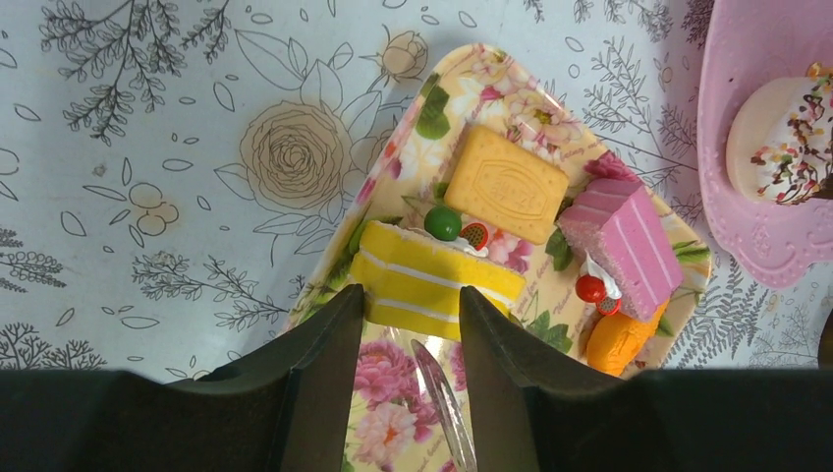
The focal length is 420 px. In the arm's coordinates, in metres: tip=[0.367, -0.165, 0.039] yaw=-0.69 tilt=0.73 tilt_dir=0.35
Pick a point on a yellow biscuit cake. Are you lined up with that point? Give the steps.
Yellow biscuit cake: at (412, 270)
Going straight down, the gripper lands at: (412, 293)
Offset right in the picture ≈ -0.001 m
Offset up in the picture ≈ 0.009 m
Picture right, in the arm's axes = (cos(yaw), sin(yaw)) = (cos(-0.69), sin(-0.69)) = (0.771, -0.637)
Picture up, in the arm's axes = (-sin(yaw), cos(yaw)) = (0.637, 0.771)
Move = offset right × picture right + offset up × picture up = -0.001 × (0.771, -0.637) + 0.009 × (0.637, 0.771) = (0.005, 0.008) m
Goal = tip + move = (0.367, -0.165) + (0.005, 0.008) = (0.372, -0.157) m
Length of the move = √(0.005² + 0.008²) = 0.009 m
Lined up (within 0.02 m)? 0.009 < 0.02, so yes
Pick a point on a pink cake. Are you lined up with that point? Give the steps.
Pink cake: at (611, 226)
Going straight down, the gripper lands at: (412, 293)
Offset right in the picture ≈ 0.094 m
Offset up in the picture ≈ 0.014 m
Picture right, in the arm's axes = (cos(yaw), sin(yaw)) = (cos(-0.69), sin(-0.69)) = (0.771, -0.637)
Picture up, in the arm's axes = (-sin(yaw), cos(yaw)) = (0.637, 0.771)
Move = offset right × picture right + offset up × picture up = 0.094 × (0.771, -0.637) + 0.014 × (0.637, 0.771) = (0.081, -0.049) m
Goal = tip + move = (0.367, -0.165) + (0.081, -0.049) = (0.448, -0.214) m
Length of the move = √(0.081² + (-0.049)²) = 0.095 m
Lined up (within 0.02 m)? 0.095 ≥ 0.02, so no
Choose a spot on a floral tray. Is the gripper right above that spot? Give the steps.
Floral tray: at (481, 90)
Going straight down, the gripper lands at: (412, 293)
Offset right in the picture ≈ 0.044 m
Offset up in the picture ≈ 0.071 m
Picture right, in the arm's axes = (cos(yaw), sin(yaw)) = (cos(-0.69), sin(-0.69)) = (0.771, -0.637)
Picture up, in the arm's axes = (-sin(yaw), cos(yaw)) = (0.637, 0.771)
Move = offset right × picture right + offset up × picture up = 0.044 × (0.771, -0.637) + 0.071 × (0.637, 0.771) = (0.079, 0.027) m
Goal = tip + move = (0.367, -0.165) + (0.079, 0.027) = (0.446, -0.138) m
Length of the move = √(0.079² + 0.027²) = 0.083 m
Lined up (within 0.02 m)? 0.083 ≥ 0.02, so no
